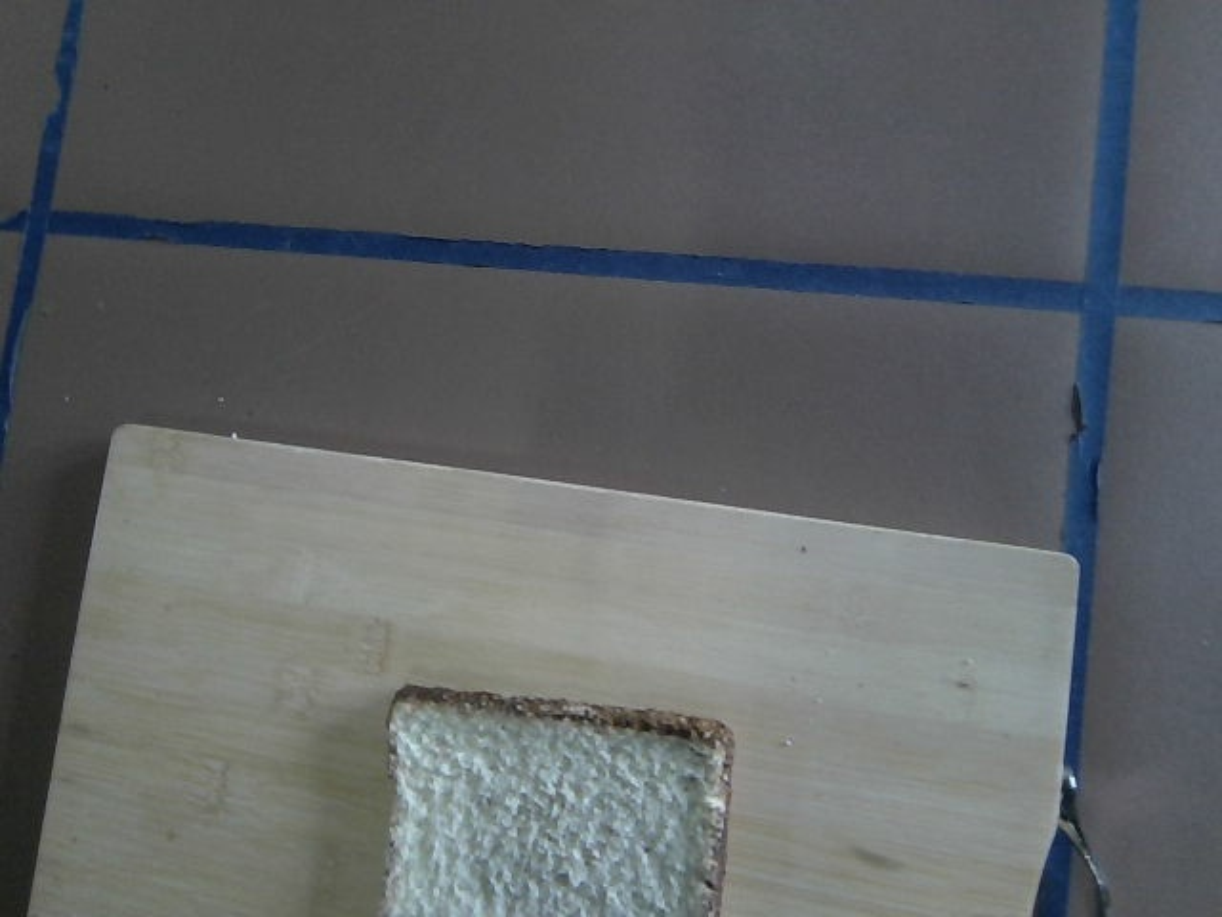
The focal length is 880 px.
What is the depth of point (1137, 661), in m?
0.276
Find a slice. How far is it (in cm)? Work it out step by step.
Pixel: (537, 807)
Edges: (395, 801), (725, 811)
Size in pixels = sqrt((725 - 395)**2 + (811 - 801)**2) = 330 px
True size ~ 10.7 cm
Distance = focal length * true size / size in pixels = 880 * 10.7 / 330 = 28.5 cm
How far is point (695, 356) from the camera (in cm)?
31.2
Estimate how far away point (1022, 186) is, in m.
0.300
